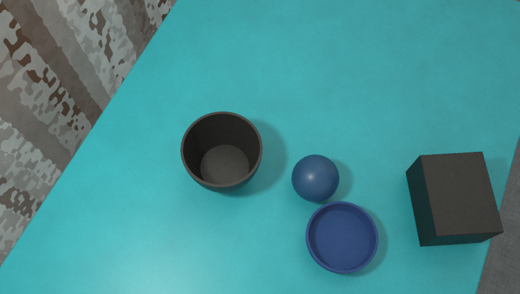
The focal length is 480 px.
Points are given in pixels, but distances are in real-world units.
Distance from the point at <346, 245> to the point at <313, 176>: 3.7 in
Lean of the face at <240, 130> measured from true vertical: 11°
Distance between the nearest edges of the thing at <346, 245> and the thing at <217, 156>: 3.2 in
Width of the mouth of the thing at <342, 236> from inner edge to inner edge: 3.0 in
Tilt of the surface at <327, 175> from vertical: 65°
